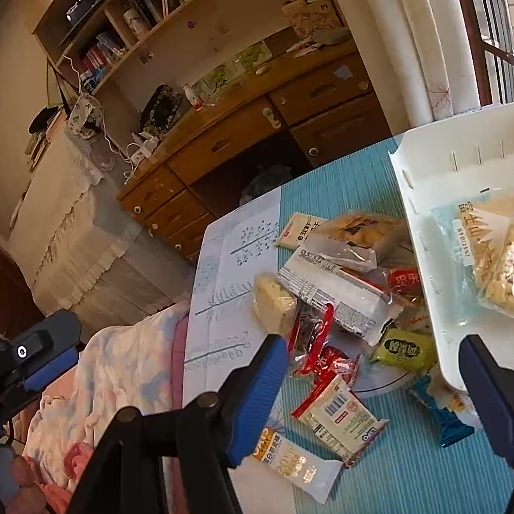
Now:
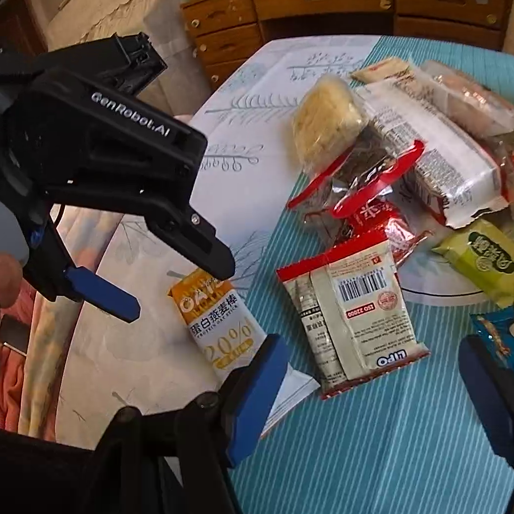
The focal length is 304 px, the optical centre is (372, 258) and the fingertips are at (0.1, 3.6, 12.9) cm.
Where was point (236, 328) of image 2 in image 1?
[286, 451]
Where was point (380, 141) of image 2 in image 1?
[310, 309]
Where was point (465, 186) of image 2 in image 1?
[366, 318]
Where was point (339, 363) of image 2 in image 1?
[344, 447]
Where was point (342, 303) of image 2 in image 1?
[330, 417]
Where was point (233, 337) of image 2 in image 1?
[287, 457]
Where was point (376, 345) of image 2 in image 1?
[358, 430]
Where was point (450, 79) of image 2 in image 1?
[333, 231]
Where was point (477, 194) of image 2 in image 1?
[377, 317]
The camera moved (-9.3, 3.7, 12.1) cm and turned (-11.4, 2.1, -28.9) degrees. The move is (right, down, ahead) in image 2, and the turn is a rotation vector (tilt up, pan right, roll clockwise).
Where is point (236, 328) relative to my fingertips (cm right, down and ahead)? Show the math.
Same point in image 1: (286, 451)
Lens distortion: too large to triangulate
Depth ~ 17.3 cm
Right of the camera ~ -8.5 cm
Down from the camera ~ 4.4 cm
Offset = (right, down, depth) - fingertips = (-8.5, 4.4, 17.3) - (0.1, 3.6, 12.9) = (-8.6, 0.8, 4.4) cm
Between the fingers? no
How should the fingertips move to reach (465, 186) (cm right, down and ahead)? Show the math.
Same point in image 1: (366, 318)
Lens distortion: small
Corrected for the turn = (366, 318) rotated by (11.4, -2.1, 28.9) degrees = (342, 246)
Shift in x = 342 - 465 = -123 px
Pixels from centre = 342 - 372 = -30 px
Depth = (focal length * move right - pixels from centre * move ahead) / shift = (304 * (-9.3) - (-30) * 12.1) / (-123) = (-2827.2 - (-363)) / (-123) = -2464.2 / (-123) = 20.0 cm
Right of the camera ~ 6.5 cm
Down from the camera ~ -5.1 cm
Offset = (right, down, depth) - fingertips = (6.5, -5.1, 20.0) - (0.1, 3.6, 12.9) = (6.4, -8.7, 7.1) cm
Between the fingers? no
